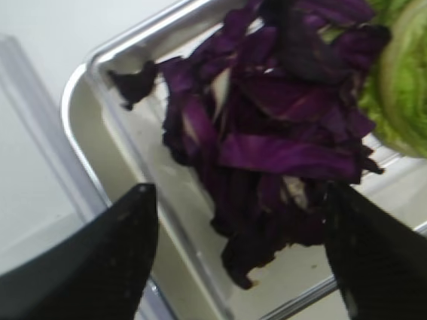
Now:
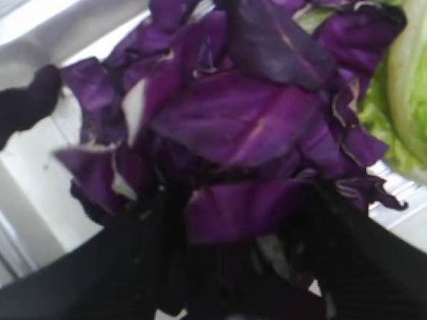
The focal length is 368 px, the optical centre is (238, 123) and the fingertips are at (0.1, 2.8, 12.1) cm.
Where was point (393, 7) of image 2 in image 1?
[384, 27]
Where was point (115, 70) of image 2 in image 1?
[195, 65]
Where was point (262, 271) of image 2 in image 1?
[287, 202]
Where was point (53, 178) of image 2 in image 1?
[145, 138]
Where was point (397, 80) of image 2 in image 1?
[385, 75]
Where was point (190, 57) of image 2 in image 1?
[246, 57]
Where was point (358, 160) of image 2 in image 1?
[354, 132]
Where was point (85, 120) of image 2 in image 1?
[171, 100]
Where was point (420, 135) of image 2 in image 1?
[400, 114]
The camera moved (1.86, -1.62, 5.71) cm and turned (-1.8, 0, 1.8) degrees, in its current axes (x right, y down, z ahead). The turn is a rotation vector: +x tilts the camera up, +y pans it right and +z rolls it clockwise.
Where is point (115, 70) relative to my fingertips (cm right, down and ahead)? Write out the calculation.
Same point in image 1: (195, 65)
Lens distortion: small
With the camera's turn undone = (195, 65) rotated by (1.8, 0, -1.8) degrees = (193, 54)
Parallax in x = 193 - 115 = 78 px
Pixels from centre = 193 - 238 = -45 px
Depth = (focal length * move right - pixels from centre * move ahead) / parallax = (368 * 1.86 - (-45) * 5.71) / 78 = (684.48 - (-256.95)) / 78 = 941.43 / 78 = 12.1 cm
Right of the camera = (x - centre x) * depth / focal length = (115 - 238) * 12.1 / 368 = -4.0 cm
Down from the camera = (y - centre y) * depth / focal length = (70 - 123) * 12.1 / 368 = -1.7 cm
Offset = (right, down, depth) - fingertips = (-4.0, -1.7, 12.1) - (0.1, 2.8, 12.1) = (-4.1, -4.5, 0.0) cm
Is that point where the fingertips would close? no
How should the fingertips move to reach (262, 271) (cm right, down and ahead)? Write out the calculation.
Same point in image 1: (287, 202)
Lens distortion: small
With the camera's turn undone = (287, 202) rotated by (1.8, 0, -1.8) degrees = (289, 188)
Parallax in y = 188 - 271 = -83 px
Pixels from centre = 188 - 123 = 65 px
Depth = (focal length * move down - pixels from centre * move ahead) / parallax = (368 * (-1.62) - 65 * 5.71) / (-83) = (-596.16 - 371.15) / (-83) = -967.31 / (-83) = 11.7 cm
Right of the camera = (x - centre x) * depth / focal length = (262 - 238) * 11.7 / 368 = 0.8 cm
Down from the camera = (y - centre y) * depth / focal length = (271 - 123) * 11.7 / 368 = 4.7 cm
Offset = (right, down, depth) - fingertips = (0.8, 4.7, 11.7) - (0.1, 2.8, 12.1) = (0.7, 1.9, -0.4) cm
Is that point where the fingertips would close? maybe
